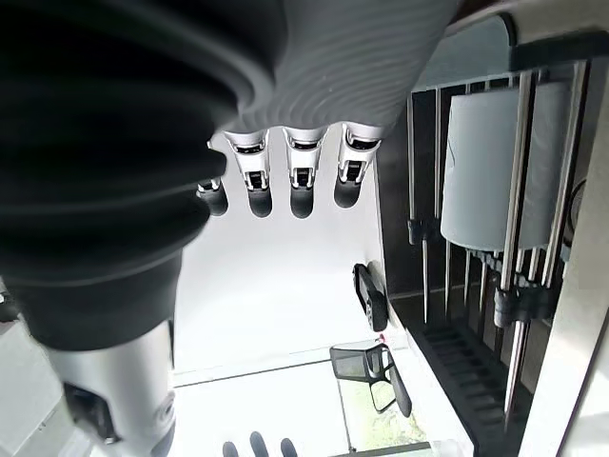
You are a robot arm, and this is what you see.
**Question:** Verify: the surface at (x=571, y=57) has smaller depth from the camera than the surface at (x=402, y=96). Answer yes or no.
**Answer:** no

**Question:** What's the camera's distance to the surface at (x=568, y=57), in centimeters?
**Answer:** ~11.3 centimetres

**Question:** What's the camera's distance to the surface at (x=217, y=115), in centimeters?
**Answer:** ~6.0 centimetres

